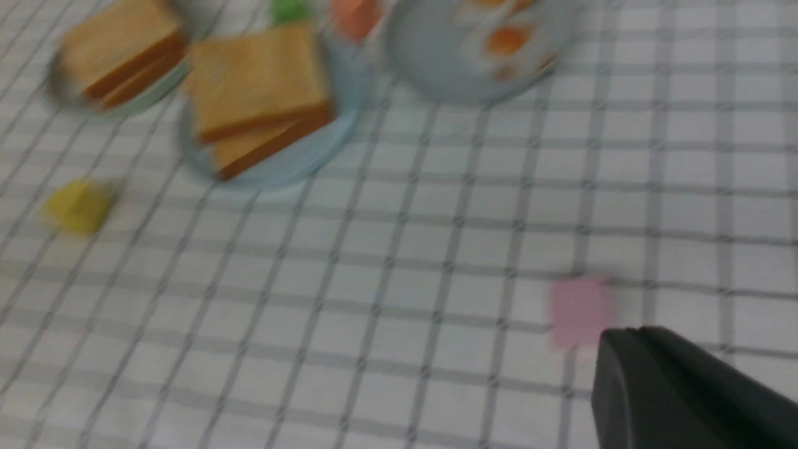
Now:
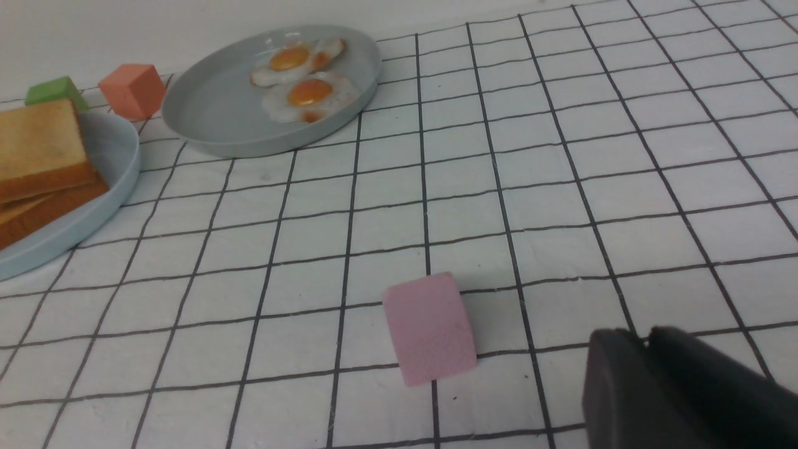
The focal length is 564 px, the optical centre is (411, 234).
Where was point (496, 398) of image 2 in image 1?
hidden
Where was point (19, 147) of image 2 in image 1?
[274, 77]
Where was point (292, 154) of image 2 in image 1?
[485, 108]
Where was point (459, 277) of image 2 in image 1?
[609, 268]
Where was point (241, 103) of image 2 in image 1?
[442, 41]
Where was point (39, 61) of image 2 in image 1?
out of view
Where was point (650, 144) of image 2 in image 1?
out of view
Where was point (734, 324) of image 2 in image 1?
out of view
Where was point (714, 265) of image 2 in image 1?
out of view
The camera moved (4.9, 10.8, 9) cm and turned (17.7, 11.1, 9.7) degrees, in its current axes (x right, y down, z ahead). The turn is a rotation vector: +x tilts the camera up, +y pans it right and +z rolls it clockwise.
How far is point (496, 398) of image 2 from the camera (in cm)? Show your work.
In image 1: hidden, so can't triangulate
Estimated depth ≈ 25.7 cm
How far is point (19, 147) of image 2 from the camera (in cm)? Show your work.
In image 1: (274, 77)
Lens distortion: small
Corrected for the turn = (274, 77) rotated by (-17.7, -11.1, -9.7) degrees = (146, 286)
Shift in y = 286 - 147 = 139 px
Pixels from centre = 286 - 234 = 52 px
Depth = (focal length × move down - pixels from centre × move ahead) / shift = (564 × 10.8 - 52 × 9) / 139 = (6091.2 - 468) / 139 = 5623.2 / 139 = 40.5 cm
